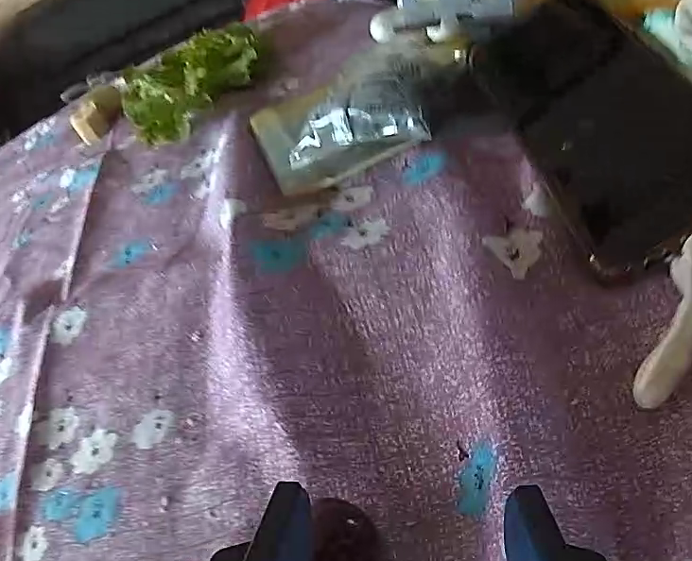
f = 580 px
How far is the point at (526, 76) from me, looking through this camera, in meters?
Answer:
0.252m
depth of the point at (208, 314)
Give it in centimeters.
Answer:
25.9cm
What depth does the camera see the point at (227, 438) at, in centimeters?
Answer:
20.8cm
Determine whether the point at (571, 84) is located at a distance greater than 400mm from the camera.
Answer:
No
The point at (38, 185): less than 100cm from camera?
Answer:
Yes
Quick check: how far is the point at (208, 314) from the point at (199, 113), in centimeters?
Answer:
18.5cm
